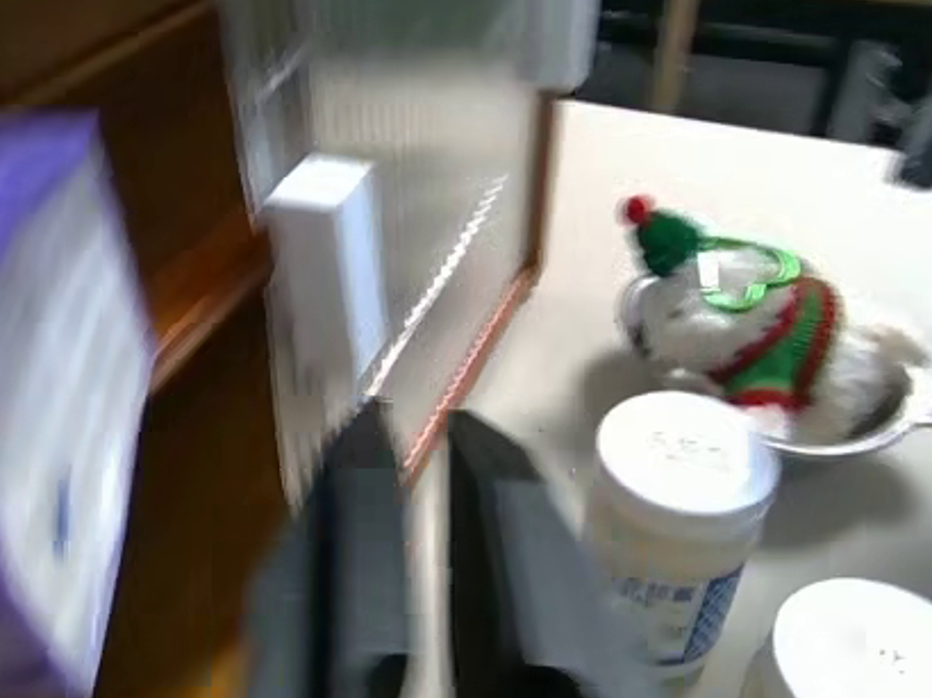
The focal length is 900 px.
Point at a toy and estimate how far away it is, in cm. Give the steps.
Location: (737, 314)
Endpoints: (642, 256), (883, 412)
Apparent size = sqrt((883 - 642)^2 + (412 - 256)^2) = 287 px
True size: about 13.1 cm
Depth = focal length * true size / apparent size = 900 * 13.1 / 287 = 41.1 cm
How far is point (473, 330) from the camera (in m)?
0.460
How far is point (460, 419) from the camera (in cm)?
10.7
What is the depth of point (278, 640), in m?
0.077
